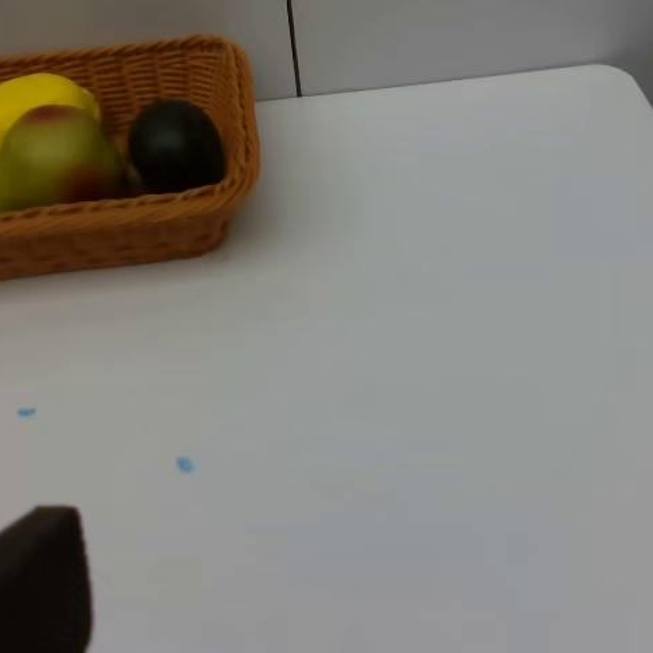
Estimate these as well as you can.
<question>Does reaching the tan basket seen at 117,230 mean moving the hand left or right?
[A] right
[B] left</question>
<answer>B</answer>
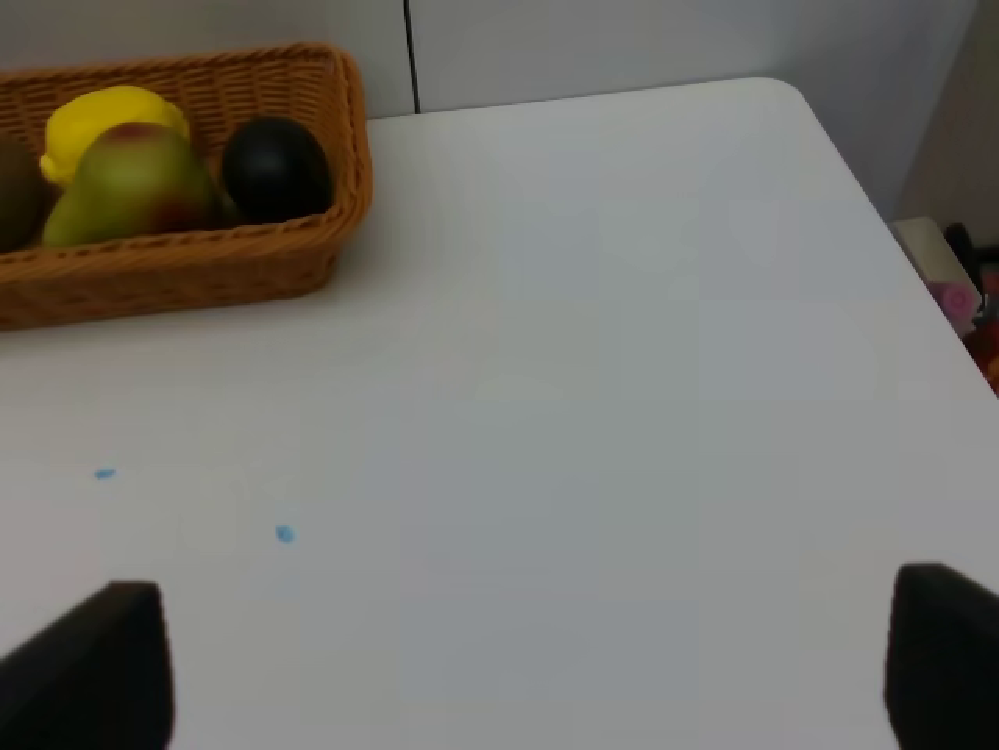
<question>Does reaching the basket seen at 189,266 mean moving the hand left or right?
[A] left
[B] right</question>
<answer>A</answer>
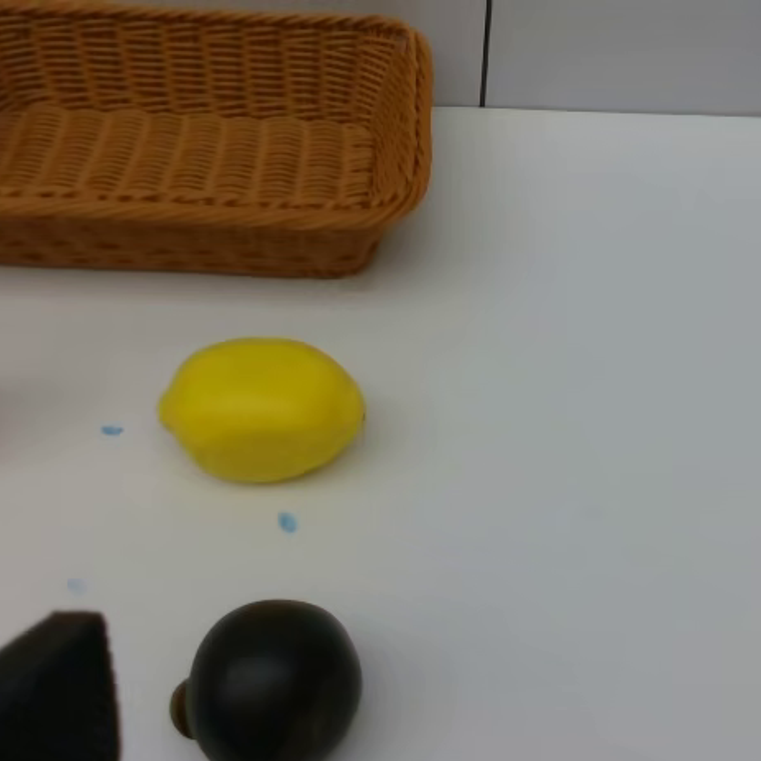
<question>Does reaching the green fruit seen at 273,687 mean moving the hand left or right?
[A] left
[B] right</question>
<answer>A</answer>
